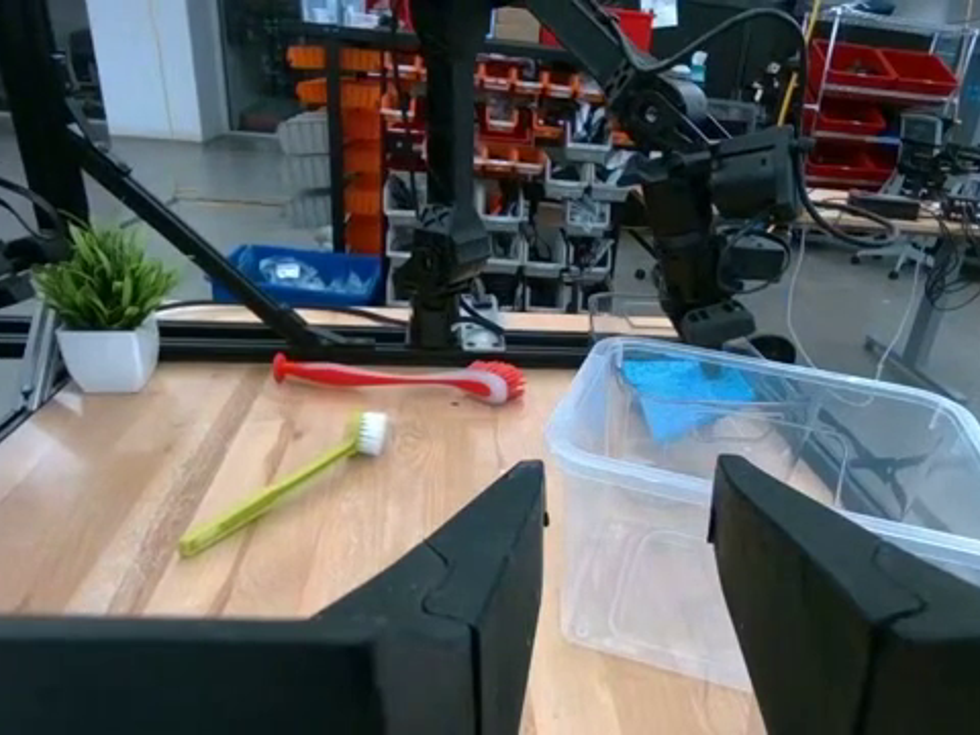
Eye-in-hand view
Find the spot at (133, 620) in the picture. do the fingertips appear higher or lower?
Higher.
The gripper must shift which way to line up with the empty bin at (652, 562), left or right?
Right.
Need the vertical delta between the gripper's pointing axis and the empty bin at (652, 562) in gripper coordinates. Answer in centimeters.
Down by 17.6 centimeters.
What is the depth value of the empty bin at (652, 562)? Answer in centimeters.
Around 37.1 centimeters.
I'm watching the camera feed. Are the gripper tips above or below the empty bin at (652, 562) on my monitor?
Above.
